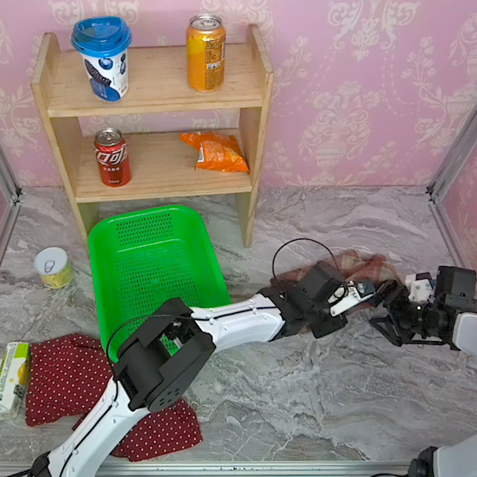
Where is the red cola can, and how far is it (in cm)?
(111, 146), 85.9 cm
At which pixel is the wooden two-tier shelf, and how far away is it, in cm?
(130, 124), 109.8 cm
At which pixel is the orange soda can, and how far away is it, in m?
(207, 34), 0.703 m
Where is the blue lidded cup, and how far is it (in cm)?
(102, 43), 69.0 cm
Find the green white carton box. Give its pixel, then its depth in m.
(8, 388), 0.842 m
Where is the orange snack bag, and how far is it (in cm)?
(217, 151), 91.9 cm
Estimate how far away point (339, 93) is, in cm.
102.9
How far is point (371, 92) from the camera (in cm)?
103.2
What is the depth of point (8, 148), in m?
1.16
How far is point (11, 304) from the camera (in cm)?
100.8
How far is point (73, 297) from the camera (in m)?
1.02
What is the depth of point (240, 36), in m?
0.91
